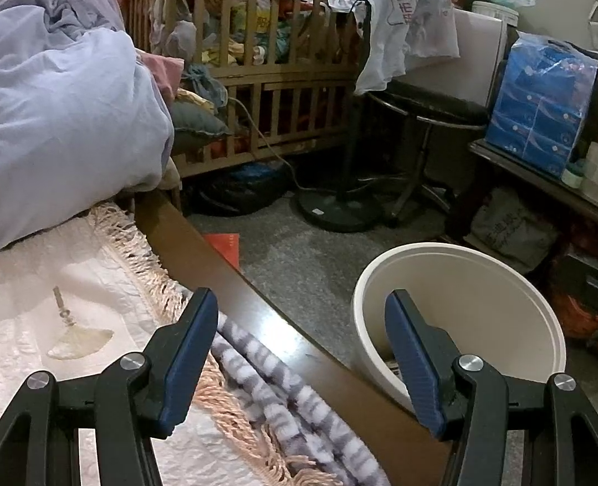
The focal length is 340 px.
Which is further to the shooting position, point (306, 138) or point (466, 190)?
point (306, 138)

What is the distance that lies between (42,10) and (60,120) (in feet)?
0.92

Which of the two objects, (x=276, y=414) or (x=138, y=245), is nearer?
(x=276, y=414)

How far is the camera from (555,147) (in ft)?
2.36

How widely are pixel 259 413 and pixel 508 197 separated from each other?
1015 mm

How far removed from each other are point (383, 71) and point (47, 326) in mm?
1025

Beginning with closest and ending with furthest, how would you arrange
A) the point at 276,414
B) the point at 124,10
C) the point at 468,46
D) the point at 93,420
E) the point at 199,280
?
the point at 93,420 < the point at 276,414 < the point at 199,280 < the point at 468,46 < the point at 124,10

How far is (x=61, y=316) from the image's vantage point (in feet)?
0.92

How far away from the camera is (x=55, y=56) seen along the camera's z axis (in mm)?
320

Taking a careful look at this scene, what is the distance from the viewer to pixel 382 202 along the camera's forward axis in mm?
1370

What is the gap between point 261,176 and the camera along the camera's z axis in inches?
47.94

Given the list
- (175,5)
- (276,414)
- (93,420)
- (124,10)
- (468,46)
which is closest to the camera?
(93,420)

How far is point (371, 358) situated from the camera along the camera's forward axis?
0.949 feet

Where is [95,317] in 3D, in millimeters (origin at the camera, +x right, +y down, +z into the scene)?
(-198, 77, 285)

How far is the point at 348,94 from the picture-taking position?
1.31m

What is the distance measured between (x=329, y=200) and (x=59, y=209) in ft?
3.60

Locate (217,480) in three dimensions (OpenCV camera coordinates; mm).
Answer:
(-55, 163, 187)

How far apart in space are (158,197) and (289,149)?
86.6 cm

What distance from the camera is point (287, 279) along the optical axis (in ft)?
3.38

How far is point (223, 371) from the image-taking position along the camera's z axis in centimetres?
24.8

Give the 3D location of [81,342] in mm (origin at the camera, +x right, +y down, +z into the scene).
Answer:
(-201, 97, 261)

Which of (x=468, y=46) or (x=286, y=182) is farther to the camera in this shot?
(x=286, y=182)

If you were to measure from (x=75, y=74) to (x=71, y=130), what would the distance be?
9.0cm
